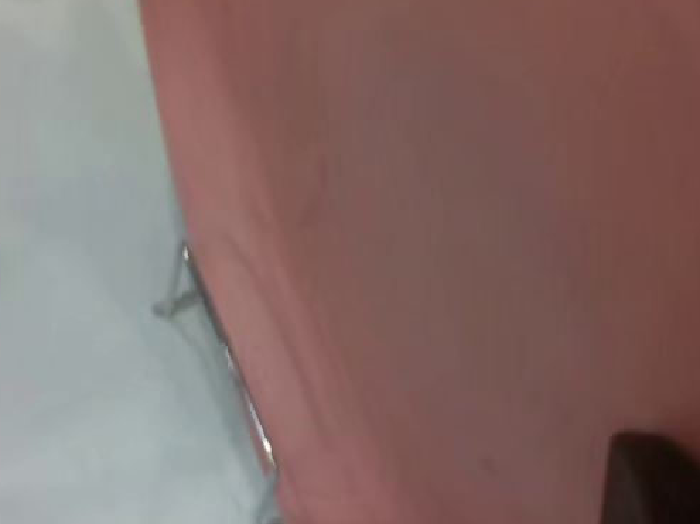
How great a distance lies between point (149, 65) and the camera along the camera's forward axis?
0.337 metres

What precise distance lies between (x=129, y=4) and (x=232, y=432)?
0.568 ft

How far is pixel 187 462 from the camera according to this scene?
29.1cm

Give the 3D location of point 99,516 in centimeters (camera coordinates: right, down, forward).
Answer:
(-8.1, 8.3, 28.0)

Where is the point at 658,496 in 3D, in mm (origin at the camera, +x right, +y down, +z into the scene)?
(37, 28, 103)

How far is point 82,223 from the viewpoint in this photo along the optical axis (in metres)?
0.311

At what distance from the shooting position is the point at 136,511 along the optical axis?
0.927 feet

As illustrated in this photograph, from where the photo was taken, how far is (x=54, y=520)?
0.277m

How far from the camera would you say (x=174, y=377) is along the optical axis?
29.9cm

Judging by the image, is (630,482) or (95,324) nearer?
(630,482)

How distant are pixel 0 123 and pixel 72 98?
27 mm

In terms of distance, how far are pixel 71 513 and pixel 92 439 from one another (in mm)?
24

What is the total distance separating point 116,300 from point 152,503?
0.235 feet

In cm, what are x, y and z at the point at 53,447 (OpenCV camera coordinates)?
(-9.8, 6.1, 28.5)

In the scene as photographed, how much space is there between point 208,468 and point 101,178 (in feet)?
0.370

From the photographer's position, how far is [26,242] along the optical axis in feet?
1.002

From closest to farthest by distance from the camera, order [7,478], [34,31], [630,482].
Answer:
[630,482] → [7,478] → [34,31]

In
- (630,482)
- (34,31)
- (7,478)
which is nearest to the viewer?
(630,482)

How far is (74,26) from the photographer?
0.336 m

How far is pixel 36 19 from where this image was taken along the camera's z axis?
0.334m
